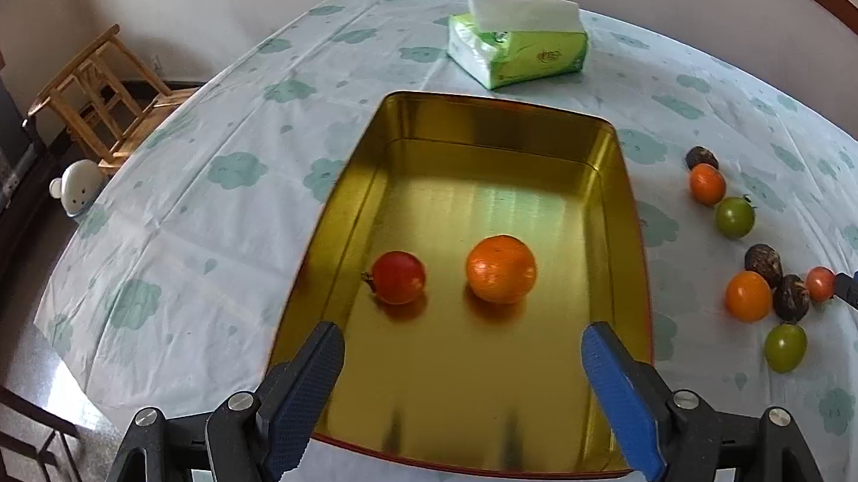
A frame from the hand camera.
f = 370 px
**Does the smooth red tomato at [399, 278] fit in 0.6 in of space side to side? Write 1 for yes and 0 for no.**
0

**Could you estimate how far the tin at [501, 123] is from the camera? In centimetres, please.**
Roughly 27.1 cm.

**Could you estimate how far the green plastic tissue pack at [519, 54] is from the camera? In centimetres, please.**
Roughly 33.1 cm.

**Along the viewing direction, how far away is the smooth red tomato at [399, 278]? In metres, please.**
Roughly 0.197 m.

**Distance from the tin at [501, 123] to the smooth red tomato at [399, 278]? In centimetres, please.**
Roughly 14.6 cm.

